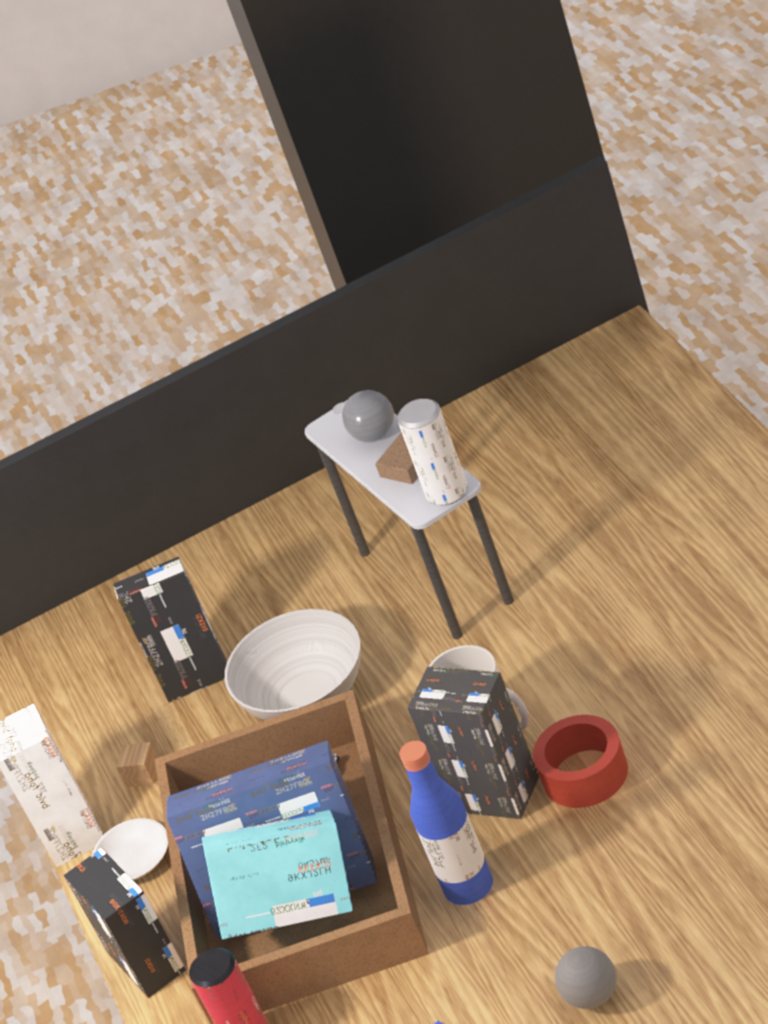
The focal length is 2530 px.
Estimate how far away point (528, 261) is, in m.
3.530
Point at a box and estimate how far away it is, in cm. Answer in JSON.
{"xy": [475, 739], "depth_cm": 289.3}
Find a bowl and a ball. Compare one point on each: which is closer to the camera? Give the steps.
Bowl: pixel (293, 662), depth ≈ 327.1 cm
Ball: pixel (585, 977), depth ≈ 269.4 cm
Compare the depths: 269.4 < 327.1
Closer to the camera: ball
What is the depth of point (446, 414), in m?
3.587
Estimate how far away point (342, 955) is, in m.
2.834
